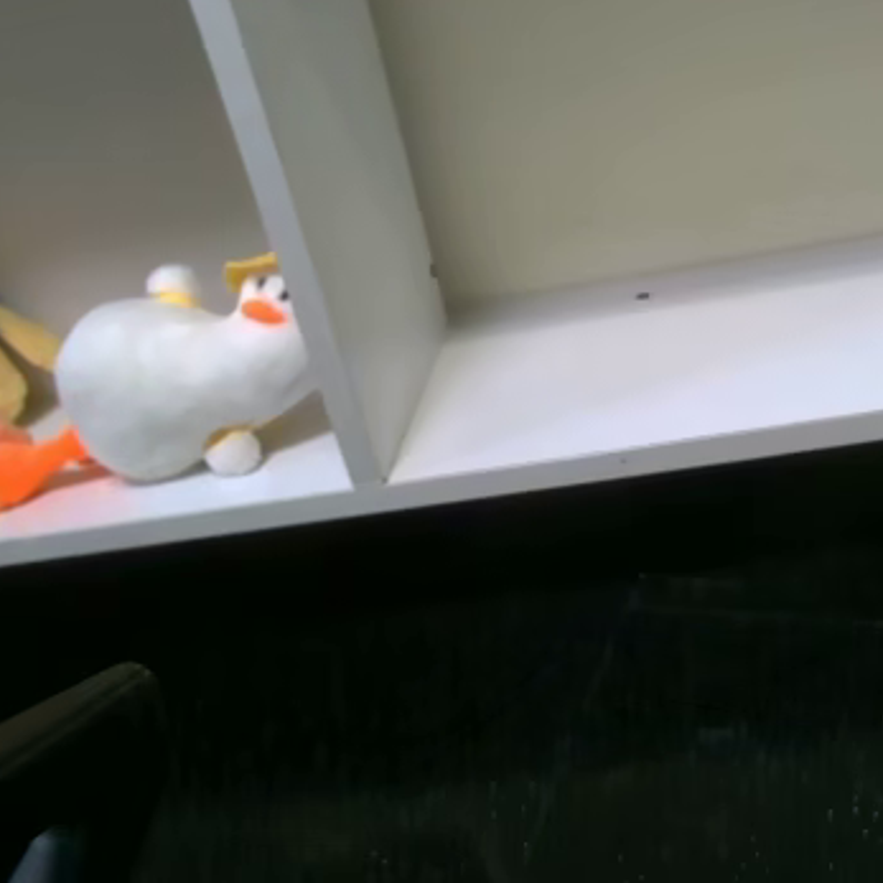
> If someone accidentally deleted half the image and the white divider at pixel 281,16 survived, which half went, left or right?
right
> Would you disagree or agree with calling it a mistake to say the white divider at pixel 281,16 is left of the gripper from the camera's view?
disagree
